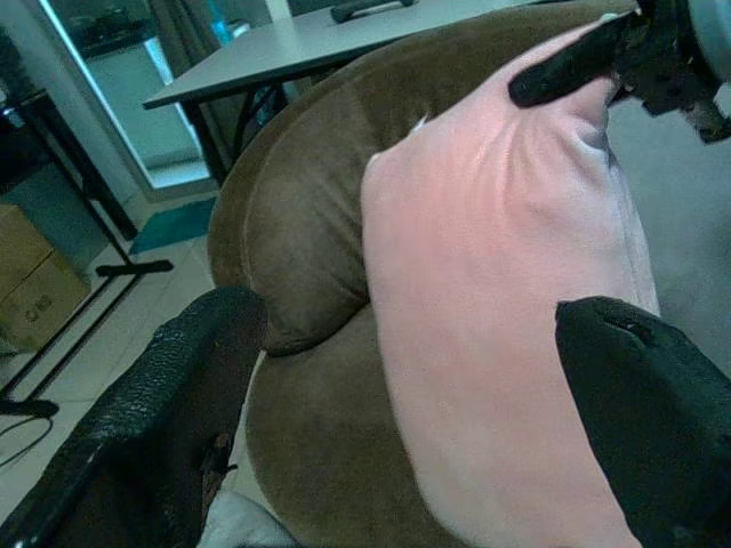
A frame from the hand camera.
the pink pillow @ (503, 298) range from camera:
35.8 centimetres
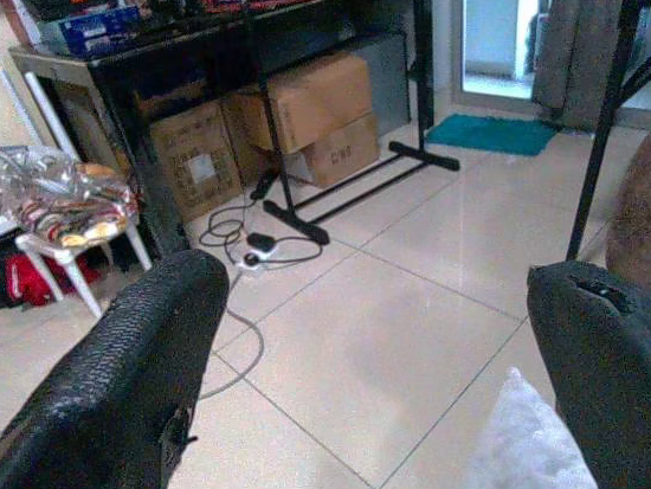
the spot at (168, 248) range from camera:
148.1 centimetres
